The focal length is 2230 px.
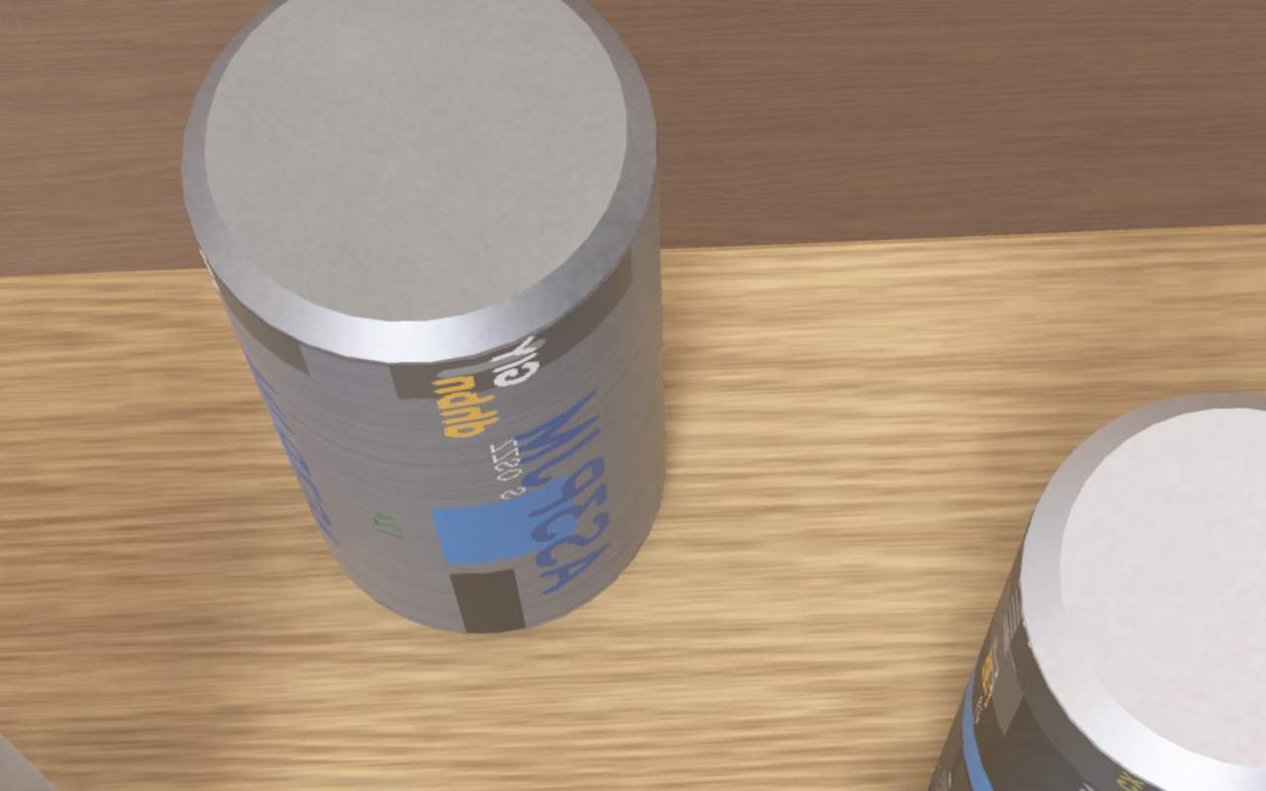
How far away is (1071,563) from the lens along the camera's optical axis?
264 millimetres

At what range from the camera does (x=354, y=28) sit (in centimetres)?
31.2

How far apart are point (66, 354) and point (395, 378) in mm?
150

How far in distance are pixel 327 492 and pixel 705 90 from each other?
871mm

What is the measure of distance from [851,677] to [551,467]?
0.088m

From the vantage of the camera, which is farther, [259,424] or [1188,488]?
[259,424]

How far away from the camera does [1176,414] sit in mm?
272

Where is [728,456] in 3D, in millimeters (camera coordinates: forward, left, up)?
(416, -18, -11)

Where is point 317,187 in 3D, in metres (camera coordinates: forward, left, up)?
(0.301, 0.043, 0.028)

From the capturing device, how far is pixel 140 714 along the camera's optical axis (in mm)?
398

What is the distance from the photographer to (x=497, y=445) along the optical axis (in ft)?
1.060

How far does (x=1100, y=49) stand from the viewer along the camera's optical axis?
3.965ft

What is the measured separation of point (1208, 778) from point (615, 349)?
10.8 centimetres

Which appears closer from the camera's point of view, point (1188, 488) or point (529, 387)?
point (1188, 488)

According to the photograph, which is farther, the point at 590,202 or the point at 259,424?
the point at 259,424

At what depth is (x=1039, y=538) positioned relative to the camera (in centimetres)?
26.8

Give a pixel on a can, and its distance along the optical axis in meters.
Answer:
(445, 290), 0.294 meters

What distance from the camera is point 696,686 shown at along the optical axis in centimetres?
39.8
